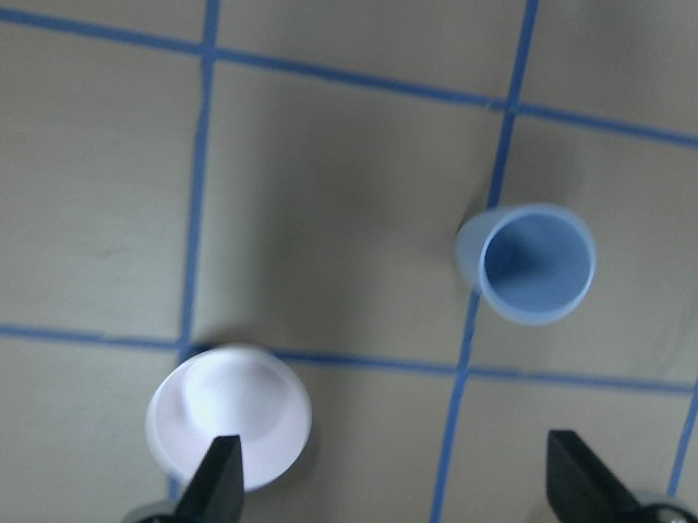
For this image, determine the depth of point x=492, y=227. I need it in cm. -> About 34.7 centimetres.
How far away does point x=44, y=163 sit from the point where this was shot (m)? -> Around 0.383 metres.
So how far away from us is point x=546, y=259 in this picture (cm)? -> Around 39.4 centimetres.
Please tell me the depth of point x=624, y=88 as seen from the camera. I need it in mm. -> That's 430 millimetres.
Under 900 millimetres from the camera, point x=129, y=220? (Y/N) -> Y.
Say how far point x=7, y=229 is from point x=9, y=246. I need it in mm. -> roughly 14 millimetres
